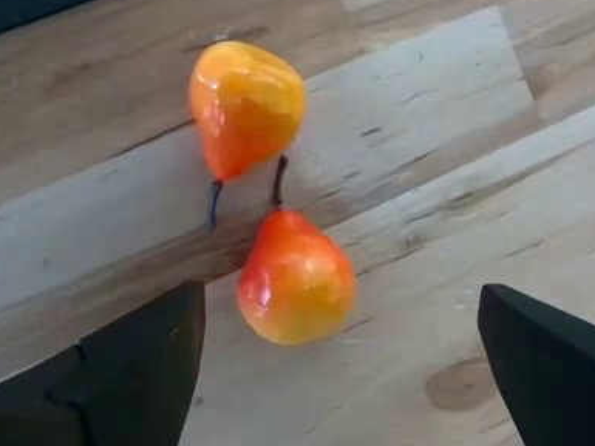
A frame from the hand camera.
| the point at [549, 34] range from camera | 16 centimeters. |
| the point at [260, 216] camera depth | 15 centimeters. |
| distance camera to the point at [54, 364] | 7 centimeters. |
| depth to the point at [186, 344] | 9 centimeters. |
| range the point at [243, 47] to the point at [186, 344] | 8 centimeters. |
| further back: the point at [20, 192] or the point at [465, 229] | The point at [465, 229]. |
